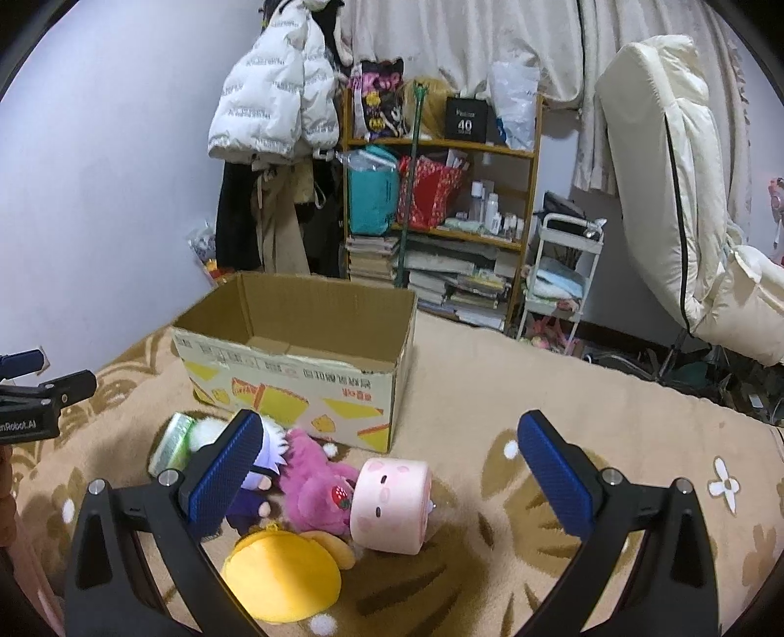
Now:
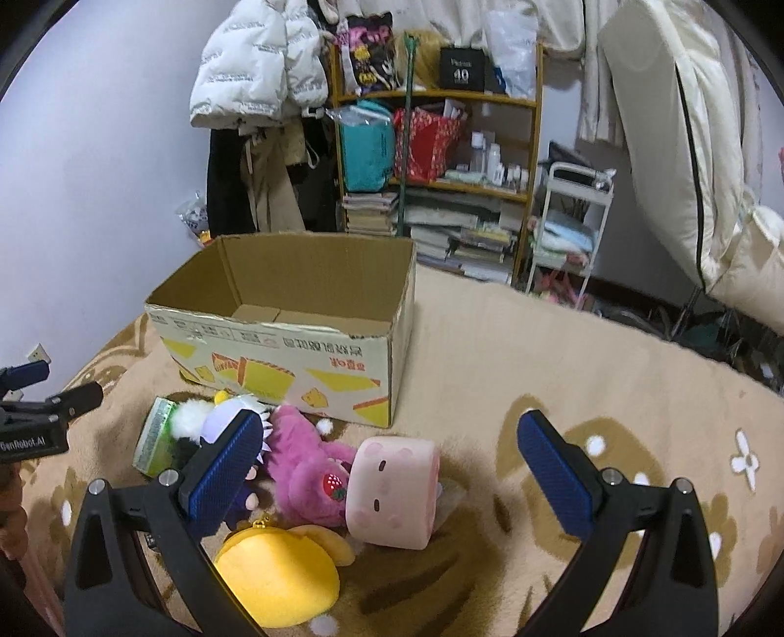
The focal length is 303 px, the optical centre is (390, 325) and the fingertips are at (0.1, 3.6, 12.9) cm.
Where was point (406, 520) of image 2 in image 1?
[404, 526]
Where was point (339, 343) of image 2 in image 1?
[352, 376]
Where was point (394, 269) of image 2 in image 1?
[398, 316]
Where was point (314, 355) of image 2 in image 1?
[329, 386]
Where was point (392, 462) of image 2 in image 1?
[392, 476]
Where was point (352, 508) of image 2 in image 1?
[356, 514]
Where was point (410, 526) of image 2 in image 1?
[407, 531]
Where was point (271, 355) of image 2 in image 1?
[289, 383]
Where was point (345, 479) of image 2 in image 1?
[349, 492]
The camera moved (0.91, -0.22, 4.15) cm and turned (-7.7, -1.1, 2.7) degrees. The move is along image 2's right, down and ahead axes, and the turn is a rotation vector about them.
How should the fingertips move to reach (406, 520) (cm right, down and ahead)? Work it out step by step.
In image 1: (404, 526)
Lens distortion: too large to triangulate
Depth by eye ≈ 15.3 cm
Right of the camera ≈ 1.0 cm
Down from the camera ≈ 11.6 cm
Offset = (right, down, depth) - fingertips = (1.0, 11.6, 15.3) - (0.1, 3.6, 12.9) = (0.9, 8.0, 2.4) cm
Between the fingers? no
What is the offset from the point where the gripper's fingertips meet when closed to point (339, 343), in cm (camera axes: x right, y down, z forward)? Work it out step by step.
In image 1: (352, 376)
Lens distortion: small
With the camera's turn undone = (352, 376) rotated by (7.7, 1.1, -2.7) degrees = (360, 336)
Disparity in x = 360 - 339 = 21 px
Pixels from centre = 360 - 390 = -30 px
Depth = (focal length × move right - pixels from centre × move ahead) / disparity = (303 × 0.91 - (-30) × 4.15) / 21 = (275.73 - (-124.5)) / 21 = 400.23 / 21 = 19.1 cm
Right of the camera = (x - centre x) × depth / focal length = (339 - 390) × 19.1 / 303 = -3.2 cm
Down from the camera = (y - centre y) × depth / focal length = (343 - 325) × 19.1 / 303 = 1.1 cm
Offset = (right, down, depth) - fingertips = (-3.2, 1.1, 19.1) - (0.1, 3.6, 12.9) = (-3.3, -2.5, 6.2) cm
Between the fingers? no
